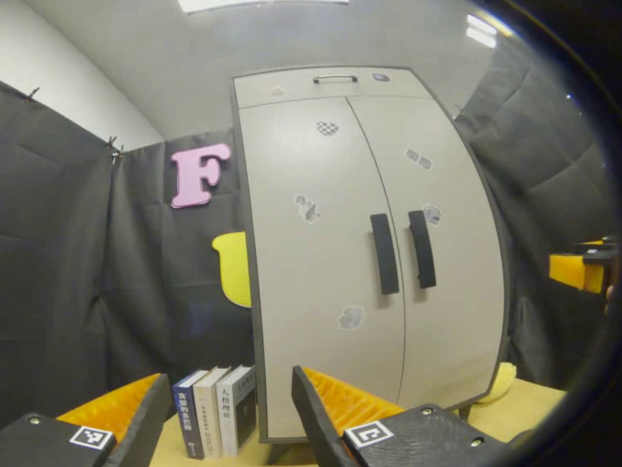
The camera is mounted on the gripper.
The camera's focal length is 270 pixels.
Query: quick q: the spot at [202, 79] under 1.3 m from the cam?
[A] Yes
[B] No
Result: B
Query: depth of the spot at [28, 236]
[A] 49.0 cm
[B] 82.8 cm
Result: A
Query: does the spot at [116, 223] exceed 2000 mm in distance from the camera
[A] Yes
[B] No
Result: B
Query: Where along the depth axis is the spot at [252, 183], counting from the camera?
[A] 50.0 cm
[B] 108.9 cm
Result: A
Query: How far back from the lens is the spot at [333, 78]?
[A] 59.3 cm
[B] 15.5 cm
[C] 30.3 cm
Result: A
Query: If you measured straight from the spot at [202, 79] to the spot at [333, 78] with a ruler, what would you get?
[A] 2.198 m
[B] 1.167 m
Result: A
